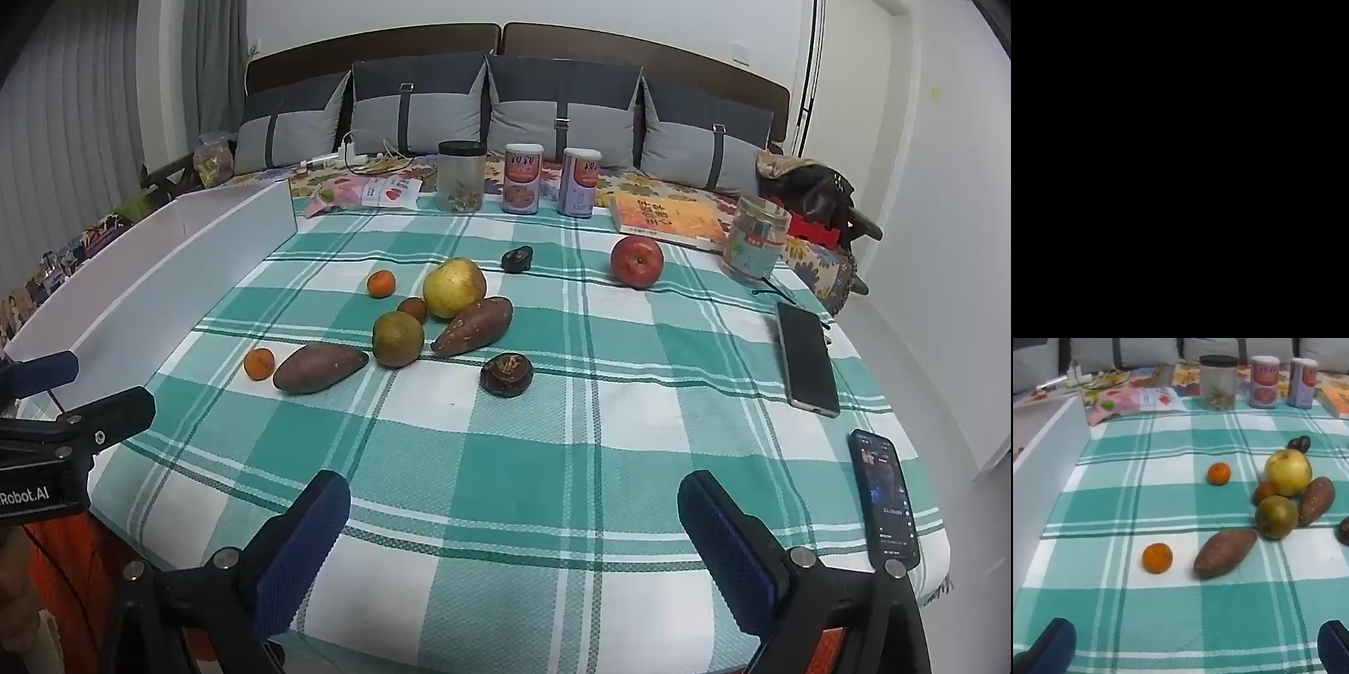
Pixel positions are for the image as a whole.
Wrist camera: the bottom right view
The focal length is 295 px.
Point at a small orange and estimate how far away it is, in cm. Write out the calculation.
Location: (1157, 557)
Edges: (1141, 558), (1173, 558)
Span in the image = 1173 - 1141 = 32 px
Real span ≈ 3.2 cm
Distance = focal length * real span / span in the image = 295 * 3.2 / 32 = 29.5 cm
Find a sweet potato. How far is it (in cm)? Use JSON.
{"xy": [1316, 501], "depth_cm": 33.5}
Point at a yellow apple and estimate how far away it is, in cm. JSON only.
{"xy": [1287, 472], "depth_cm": 34.9}
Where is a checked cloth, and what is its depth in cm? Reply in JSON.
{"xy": [1198, 650], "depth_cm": 24.3}
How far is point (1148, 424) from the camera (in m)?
0.56
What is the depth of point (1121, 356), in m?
1.16
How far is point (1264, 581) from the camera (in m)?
0.29
